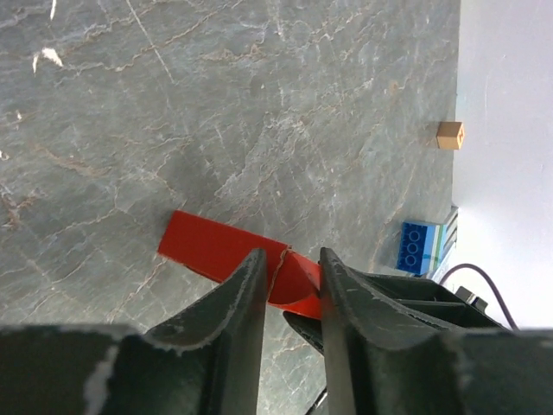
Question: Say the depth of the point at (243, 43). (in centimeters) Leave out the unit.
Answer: 22.2

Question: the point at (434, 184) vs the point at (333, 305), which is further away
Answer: point at (434, 184)

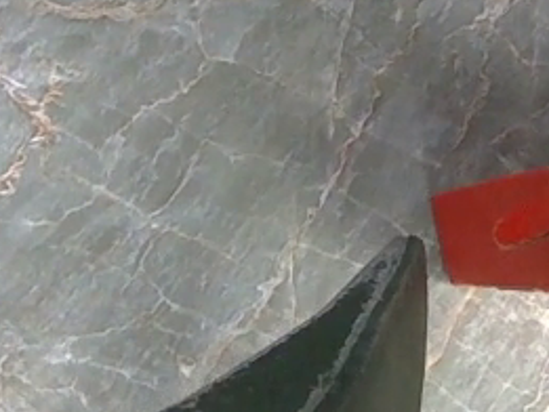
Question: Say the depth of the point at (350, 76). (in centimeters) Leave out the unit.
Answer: 23.9

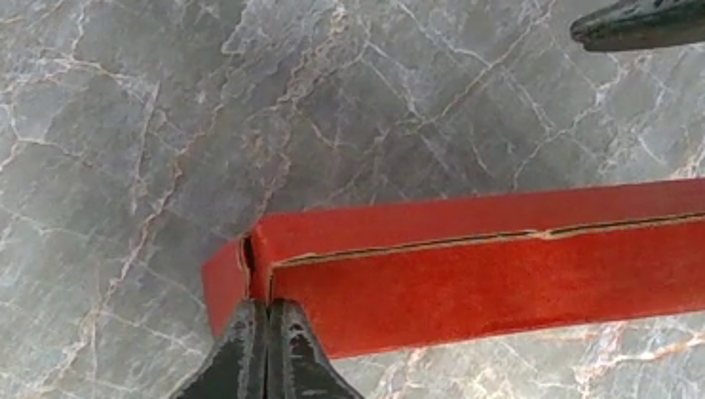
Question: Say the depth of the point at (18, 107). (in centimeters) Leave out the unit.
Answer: 21.2

